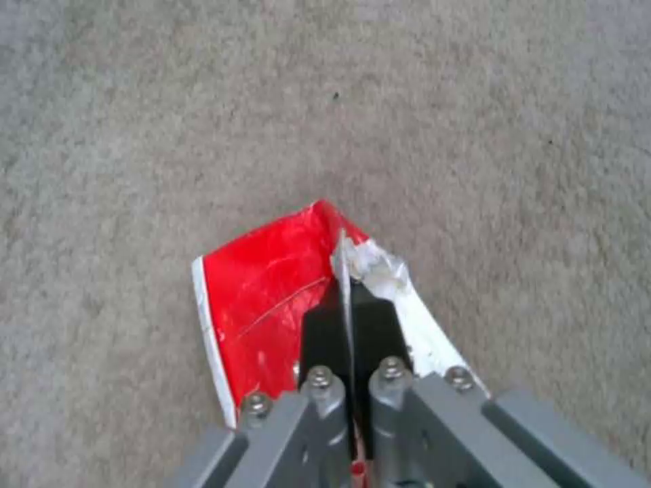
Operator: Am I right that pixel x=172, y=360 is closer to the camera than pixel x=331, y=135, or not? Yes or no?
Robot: Yes
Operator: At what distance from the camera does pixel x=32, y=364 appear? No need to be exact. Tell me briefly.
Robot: The scene depth at pixel x=32, y=364 is 147 mm.
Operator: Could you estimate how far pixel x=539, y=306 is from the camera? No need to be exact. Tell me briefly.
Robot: The camera sees pixel x=539, y=306 at a depth of 160 mm.
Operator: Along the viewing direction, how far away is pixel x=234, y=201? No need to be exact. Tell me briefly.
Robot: Pixel x=234, y=201 has a depth from the camera of 172 mm.
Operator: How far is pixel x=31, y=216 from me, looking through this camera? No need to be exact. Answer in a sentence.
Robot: In this image, the depth of pixel x=31, y=216 is roughly 167 mm.
